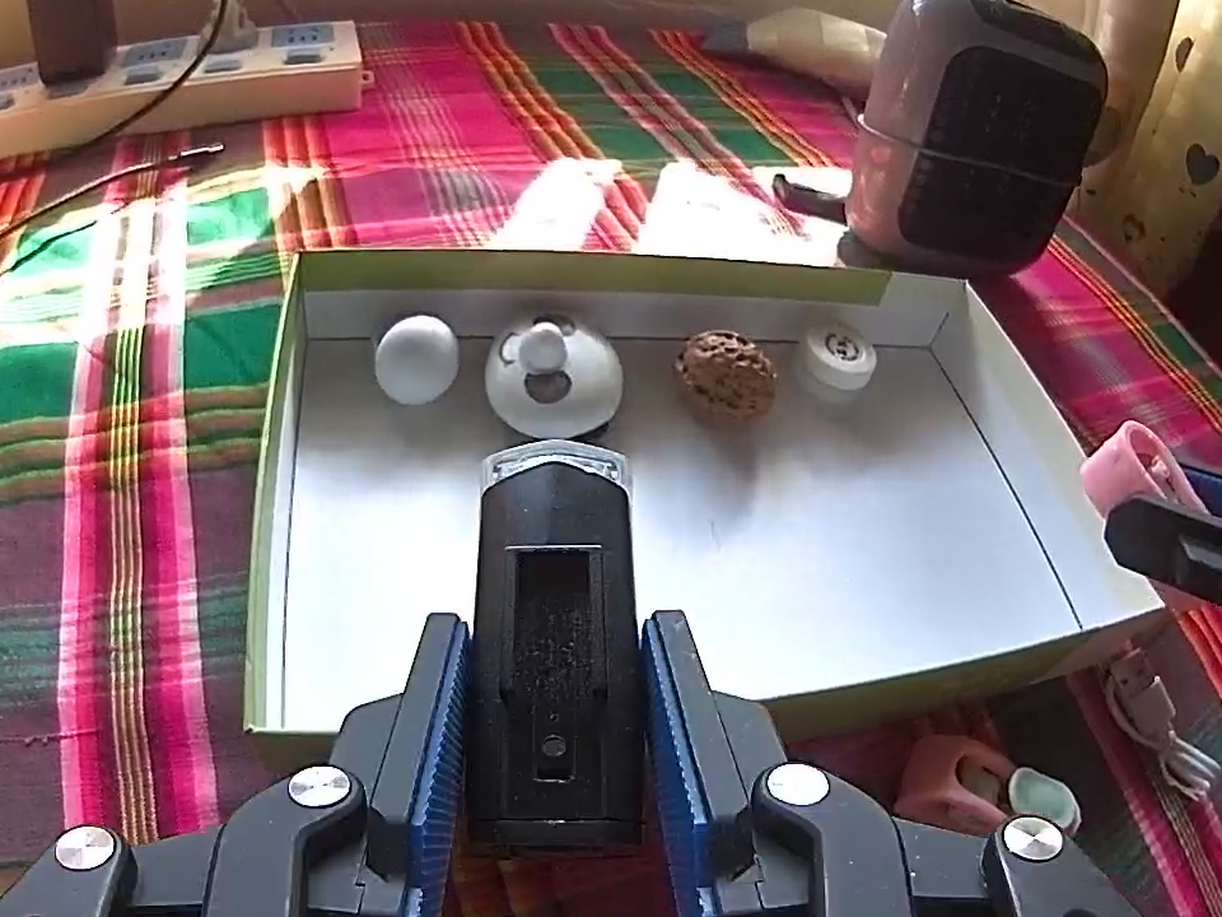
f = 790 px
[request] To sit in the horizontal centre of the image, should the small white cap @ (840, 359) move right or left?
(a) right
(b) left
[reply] b
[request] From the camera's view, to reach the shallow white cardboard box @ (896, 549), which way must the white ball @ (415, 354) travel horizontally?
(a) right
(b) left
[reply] a
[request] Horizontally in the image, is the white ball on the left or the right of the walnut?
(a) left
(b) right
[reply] a
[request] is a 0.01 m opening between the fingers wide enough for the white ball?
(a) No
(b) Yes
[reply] a
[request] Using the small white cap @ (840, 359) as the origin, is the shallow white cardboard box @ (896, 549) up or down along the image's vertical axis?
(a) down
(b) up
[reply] a
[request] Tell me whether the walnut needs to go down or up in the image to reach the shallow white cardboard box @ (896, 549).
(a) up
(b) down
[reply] b
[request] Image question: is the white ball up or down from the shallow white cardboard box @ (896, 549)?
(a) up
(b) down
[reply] a
